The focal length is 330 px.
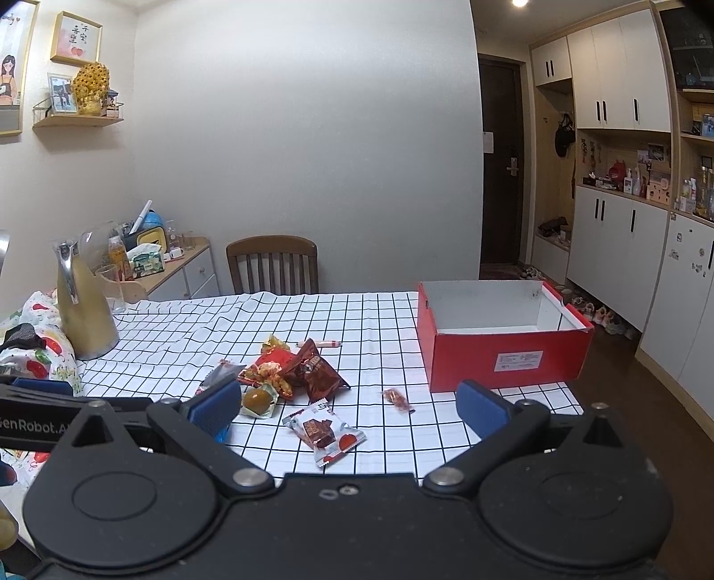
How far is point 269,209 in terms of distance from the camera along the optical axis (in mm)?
1441

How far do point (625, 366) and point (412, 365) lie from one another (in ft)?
6.275

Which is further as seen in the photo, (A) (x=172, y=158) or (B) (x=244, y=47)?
(A) (x=172, y=158)

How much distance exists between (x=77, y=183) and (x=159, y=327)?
0.769 metres

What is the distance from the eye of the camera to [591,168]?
202.5 cm

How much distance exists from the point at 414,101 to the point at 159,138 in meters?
1.209

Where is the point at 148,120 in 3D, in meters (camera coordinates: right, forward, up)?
(-0.990, 1.217, 0.900)

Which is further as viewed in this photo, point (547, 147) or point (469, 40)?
point (547, 147)

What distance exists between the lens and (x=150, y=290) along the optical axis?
954mm

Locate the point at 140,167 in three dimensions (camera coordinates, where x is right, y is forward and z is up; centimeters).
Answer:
(-104.5, 131.1, 68.0)

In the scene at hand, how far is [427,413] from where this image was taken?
46.7 cm

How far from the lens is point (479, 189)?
1.410 metres

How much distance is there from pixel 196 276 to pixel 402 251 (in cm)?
93.7

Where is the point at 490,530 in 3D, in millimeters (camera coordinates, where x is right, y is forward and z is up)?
(23, 42, -37)

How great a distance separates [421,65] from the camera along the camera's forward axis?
118.1 centimetres

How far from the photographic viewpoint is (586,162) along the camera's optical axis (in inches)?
79.34

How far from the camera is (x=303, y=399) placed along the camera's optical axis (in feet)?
1.682

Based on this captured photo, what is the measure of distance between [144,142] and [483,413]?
69.92 inches

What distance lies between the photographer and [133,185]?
128.4 cm

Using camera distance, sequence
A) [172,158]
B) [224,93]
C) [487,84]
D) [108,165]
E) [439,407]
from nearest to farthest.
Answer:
1. [439,407]
2. [108,165]
3. [224,93]
4. [172,158]
5. [487,84]

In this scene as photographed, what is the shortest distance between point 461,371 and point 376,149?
1.160m

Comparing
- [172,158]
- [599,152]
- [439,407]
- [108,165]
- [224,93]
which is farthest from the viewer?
[599,152]
